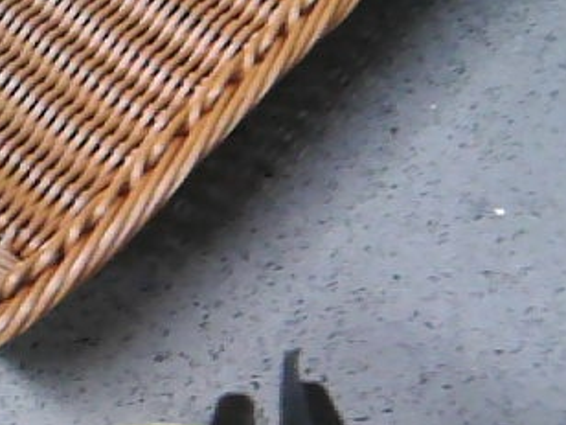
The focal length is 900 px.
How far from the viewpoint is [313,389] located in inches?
4.50

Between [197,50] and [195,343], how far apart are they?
10.8 centimetres

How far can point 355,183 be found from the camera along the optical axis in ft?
1.022

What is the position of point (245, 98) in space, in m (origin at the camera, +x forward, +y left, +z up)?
(0.255, 0.011, 0.032)

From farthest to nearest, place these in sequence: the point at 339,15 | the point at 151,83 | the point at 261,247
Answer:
the point at 151,83 > the point at 261,247 > the point at 339,15

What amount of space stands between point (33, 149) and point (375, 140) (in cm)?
12.1

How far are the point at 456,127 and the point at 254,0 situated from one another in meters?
0.089

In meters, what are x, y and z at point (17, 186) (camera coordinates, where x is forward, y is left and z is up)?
(0.313, 0.092, 0.009)

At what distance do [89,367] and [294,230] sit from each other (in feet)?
0.268

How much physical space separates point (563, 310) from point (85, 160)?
16.6 cm

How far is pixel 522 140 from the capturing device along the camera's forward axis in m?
0.311

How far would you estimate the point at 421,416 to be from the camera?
277 millimetres

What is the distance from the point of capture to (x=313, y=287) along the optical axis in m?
0.298

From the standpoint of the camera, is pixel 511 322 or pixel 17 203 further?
pixel 17 203

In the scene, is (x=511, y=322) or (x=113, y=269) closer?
(x=511, y=322)

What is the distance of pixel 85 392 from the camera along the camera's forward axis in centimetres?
29.2

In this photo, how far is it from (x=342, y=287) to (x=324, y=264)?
10mm

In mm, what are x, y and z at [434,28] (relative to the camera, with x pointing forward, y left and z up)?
(333, -55, 67)

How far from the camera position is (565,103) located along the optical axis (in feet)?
1.033

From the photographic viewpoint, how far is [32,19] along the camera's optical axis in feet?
1.130

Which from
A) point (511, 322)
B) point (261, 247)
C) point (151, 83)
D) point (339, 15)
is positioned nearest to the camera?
point (339, 15)

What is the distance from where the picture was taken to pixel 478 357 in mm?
282

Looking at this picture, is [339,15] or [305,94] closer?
[339,15]
